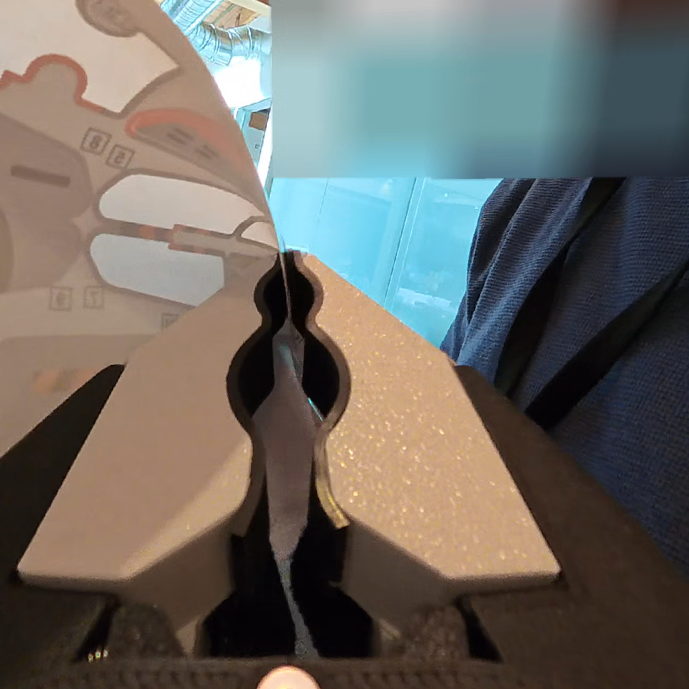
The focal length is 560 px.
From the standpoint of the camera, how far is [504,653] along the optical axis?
6.0cm

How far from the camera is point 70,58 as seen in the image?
88 millimetres

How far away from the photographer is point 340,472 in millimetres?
77

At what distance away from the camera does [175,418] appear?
0.272ft

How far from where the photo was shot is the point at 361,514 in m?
0.072

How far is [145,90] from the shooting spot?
0.326ft

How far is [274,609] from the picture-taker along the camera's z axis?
0.146 meters

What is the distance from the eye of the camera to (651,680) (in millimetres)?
59

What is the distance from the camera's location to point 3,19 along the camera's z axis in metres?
0.079
